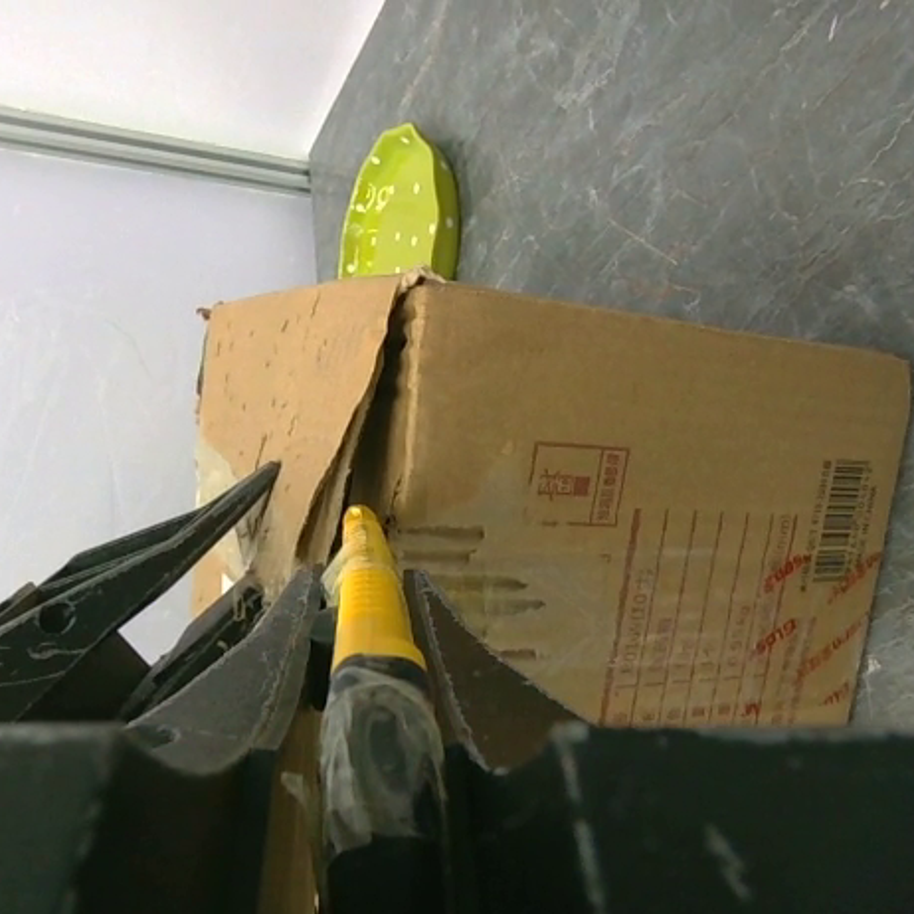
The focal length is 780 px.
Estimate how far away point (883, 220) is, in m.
0.264
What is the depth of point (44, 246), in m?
0.812
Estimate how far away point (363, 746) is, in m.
0.072
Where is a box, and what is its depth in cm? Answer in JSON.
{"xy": [643, 499], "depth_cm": 20.9}
